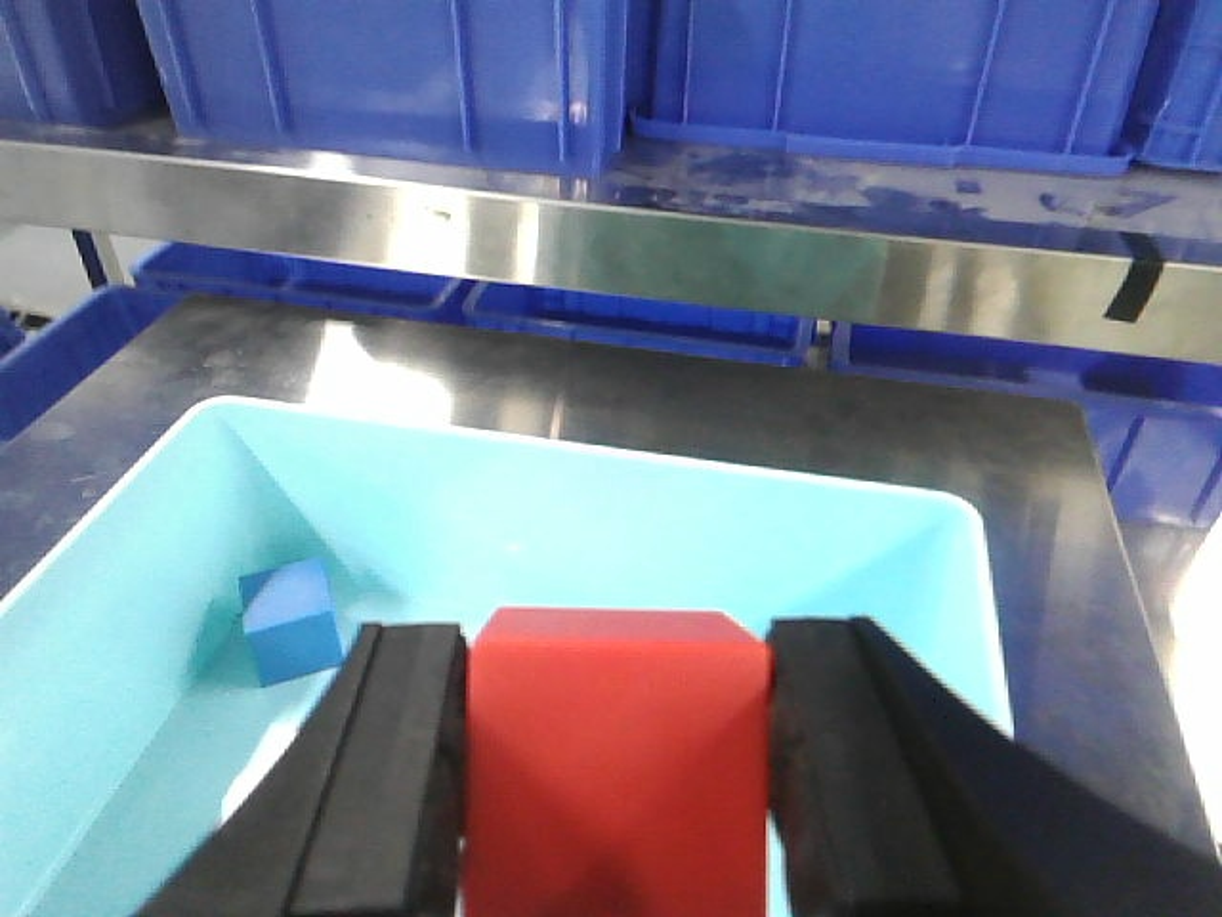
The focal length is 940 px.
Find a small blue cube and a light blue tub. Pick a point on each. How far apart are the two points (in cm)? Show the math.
Small blue cube: at (291, 625), depth ≈ 38.8 cm
Light blue tub: at (142, 726), depth ≈ 37.4 cm
Gap in the image plane ≈ 6.5 cm
Depth gap = 38.8 - 37.4 = 1.4 cm
Distance = sqrt(gap in the image plane^2 + depth gap^2) = sqrt(6.5^2 + 1.4^2) = 6.6 cm
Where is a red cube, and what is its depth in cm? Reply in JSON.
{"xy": [617, 725], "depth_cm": 10.4}
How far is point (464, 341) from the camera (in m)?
0.631
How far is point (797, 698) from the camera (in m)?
0.092
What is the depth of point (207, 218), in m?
0.628
